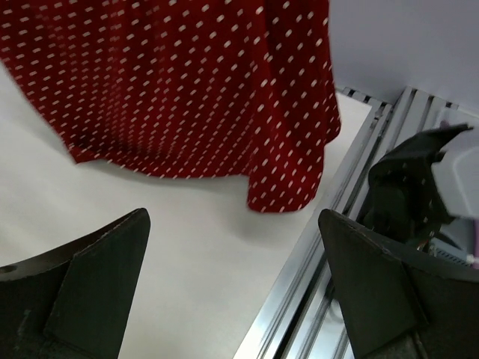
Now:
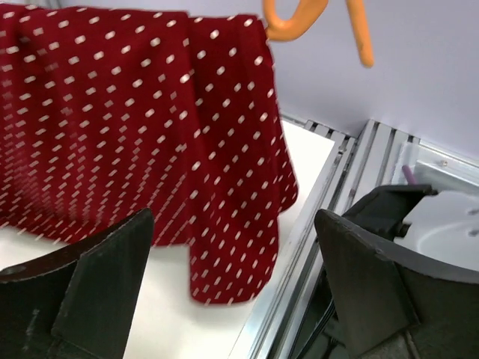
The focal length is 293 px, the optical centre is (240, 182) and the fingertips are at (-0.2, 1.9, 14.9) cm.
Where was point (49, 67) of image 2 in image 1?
[149, 11]
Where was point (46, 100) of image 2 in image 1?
[144, 40]
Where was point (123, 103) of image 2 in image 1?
[207, 36]
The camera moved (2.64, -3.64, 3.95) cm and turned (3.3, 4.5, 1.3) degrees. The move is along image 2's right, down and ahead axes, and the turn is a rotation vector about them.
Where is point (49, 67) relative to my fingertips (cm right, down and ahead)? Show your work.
In image 1: (149, 11)
Lens distortion: small
Without the rotation = (149, 11) rotated by (-3.3, -4.5, -1.3) degrees = (123, 31)
Disparity in x = 123 - 49 = 74 px
Pixels from centre = 123 - 240 = -117 px
Depth = (focal length * move right - pixels from centre * move ahead) / disparity = (293 * 2.64 - (-117) * 3.95) / 74 = (773.52 - (-462.15)) / 74 = 1235.67 / 74 = 16.7 cm
Right of the camera: about -11.1 cm
Down from the camera: about -6.7 cm
From the fingertips = (right, down, depth) - fingertips = (-11.1, -6.7, 16.7) - (-0.2, 1.9, 14.9) = (-10.9, -8.6, 1.8) cm
If I closed now, would that point be between the fingertips? no
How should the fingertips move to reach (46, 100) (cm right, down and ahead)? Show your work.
In image 1: (144, 40)
Lens distortion: small
Without the rotation = (144, 40) rotated by (-3.3, -4.5, -1.3) degrees = (118, 59)
Disparity in x = 118 - 46 = 72 px
Pixels from centre = 118 - 240 = -122 px
Depth = (focal length * move right - pixels from centre * move ahead) / disparity = (293 * 2.64 - (-122) * 3.95) / 72 = (773.52 - (-481.9)) / 72 = 1255.42 / 72 = 17.4 cm
Right of the camera: about -11.7 cm
Down from the camera: about -5.0 cm
From the fingertips = (right, down, depth) - fingertips = (-11.7, -5.0, 17.4) - (-0.2, 1.9, 14.9) = (-11.5, -6.9, 2.5) cm
If I closed now, would that point be between the fingertips? no
